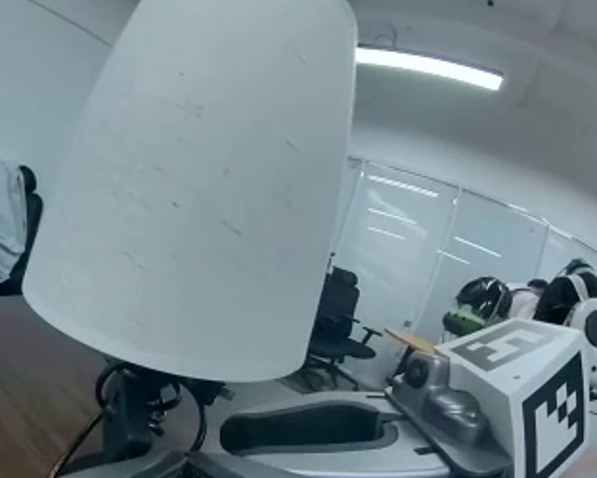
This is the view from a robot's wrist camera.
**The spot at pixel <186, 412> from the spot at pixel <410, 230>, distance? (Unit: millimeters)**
3364

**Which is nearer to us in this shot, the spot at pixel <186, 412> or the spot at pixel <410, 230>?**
spot at pixel <186, 412>

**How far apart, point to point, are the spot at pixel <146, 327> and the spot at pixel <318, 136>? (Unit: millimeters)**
90

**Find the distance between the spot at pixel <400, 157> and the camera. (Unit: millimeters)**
3540

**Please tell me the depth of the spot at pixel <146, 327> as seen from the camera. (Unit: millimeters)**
76

